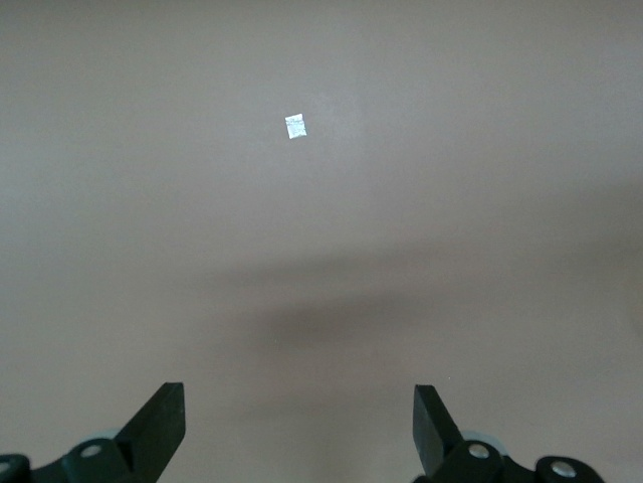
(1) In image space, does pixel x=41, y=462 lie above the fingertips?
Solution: No.
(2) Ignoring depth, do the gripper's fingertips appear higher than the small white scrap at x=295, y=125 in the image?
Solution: No.
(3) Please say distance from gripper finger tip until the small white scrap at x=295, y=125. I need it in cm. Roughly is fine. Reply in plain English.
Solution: 44 cm away.
